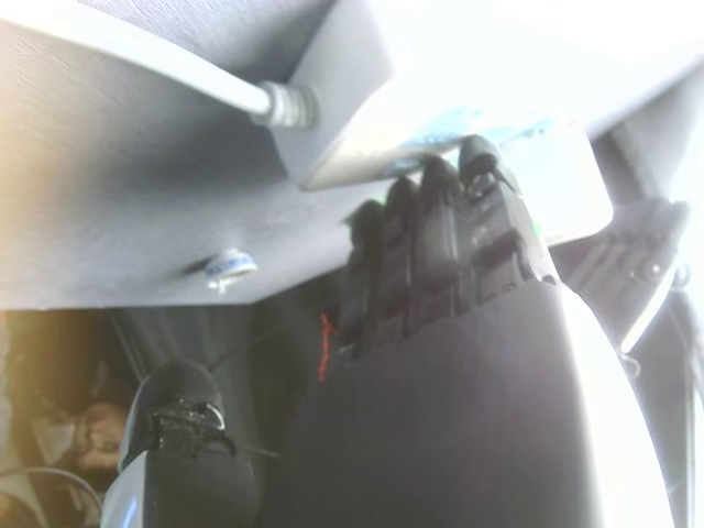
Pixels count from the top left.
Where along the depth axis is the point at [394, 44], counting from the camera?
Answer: It's 9.3 cm away.
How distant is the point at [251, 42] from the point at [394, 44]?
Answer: About 4.3 cm.
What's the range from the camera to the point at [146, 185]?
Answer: I'd say 15.5 cm.
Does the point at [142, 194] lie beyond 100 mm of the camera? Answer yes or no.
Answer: Yes.
